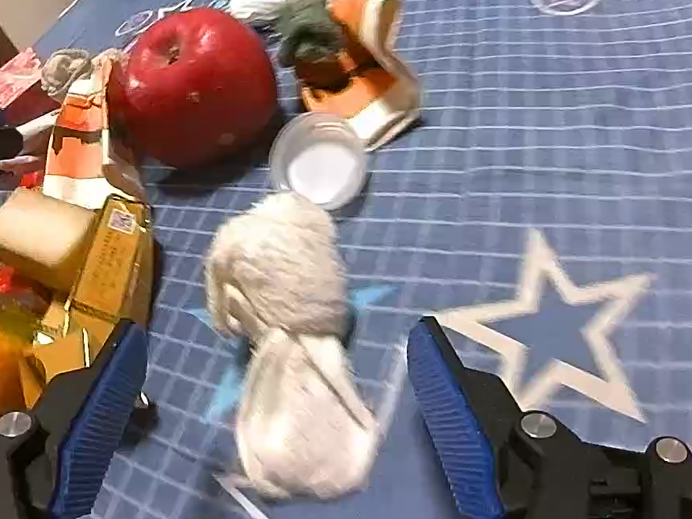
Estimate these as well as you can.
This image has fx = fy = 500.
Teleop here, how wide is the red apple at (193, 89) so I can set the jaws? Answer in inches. The red apple at (193, 89) is approximately 3.0 inches in width.
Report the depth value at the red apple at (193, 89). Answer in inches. In camera coordinates, the red apple at (193, 89) has a depth of 8.3 inches.
